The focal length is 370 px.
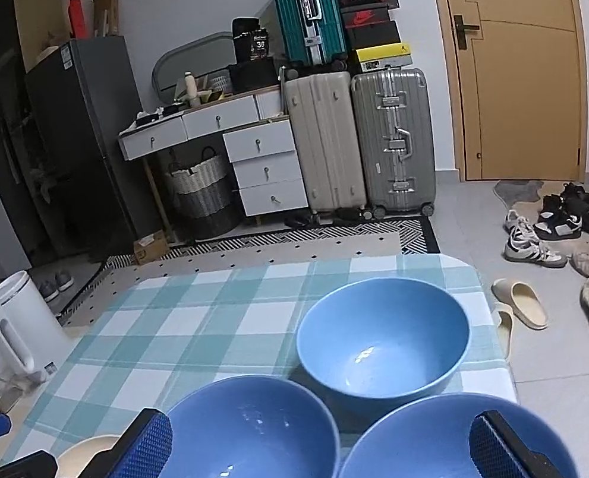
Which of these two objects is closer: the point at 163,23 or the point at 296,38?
the point at 296,38

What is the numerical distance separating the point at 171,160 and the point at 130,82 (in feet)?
2.135

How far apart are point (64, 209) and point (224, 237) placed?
4.243ft

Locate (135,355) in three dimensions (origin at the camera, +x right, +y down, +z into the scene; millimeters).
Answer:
(-254, 173, 514)

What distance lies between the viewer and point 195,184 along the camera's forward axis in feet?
6.380

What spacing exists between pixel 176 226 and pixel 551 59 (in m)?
2.574

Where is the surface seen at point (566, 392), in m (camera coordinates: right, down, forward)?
(0.711, 0.363, 0.689)

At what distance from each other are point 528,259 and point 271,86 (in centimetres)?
139.2

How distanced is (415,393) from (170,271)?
5.729ft

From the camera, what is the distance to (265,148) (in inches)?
70.57

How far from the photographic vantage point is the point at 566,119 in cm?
177.0

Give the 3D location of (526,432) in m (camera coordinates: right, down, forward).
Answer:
(0.170, 0.133, 0.197)

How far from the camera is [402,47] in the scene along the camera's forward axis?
1.553 m

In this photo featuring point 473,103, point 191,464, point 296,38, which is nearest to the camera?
point 191,464

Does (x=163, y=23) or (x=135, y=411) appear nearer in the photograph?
(x=135, y=411)

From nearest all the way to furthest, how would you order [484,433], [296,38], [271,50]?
1. [484,433]
2. [296,38]
3. [271,50]

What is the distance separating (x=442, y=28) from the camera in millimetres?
1737

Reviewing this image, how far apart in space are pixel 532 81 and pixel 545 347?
5.694ft

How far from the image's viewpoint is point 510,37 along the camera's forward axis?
1.648m

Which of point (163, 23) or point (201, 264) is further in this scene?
point (163, 23)

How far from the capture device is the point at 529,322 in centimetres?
93.3

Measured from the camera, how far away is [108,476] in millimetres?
64

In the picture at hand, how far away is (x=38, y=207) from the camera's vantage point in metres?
2.265
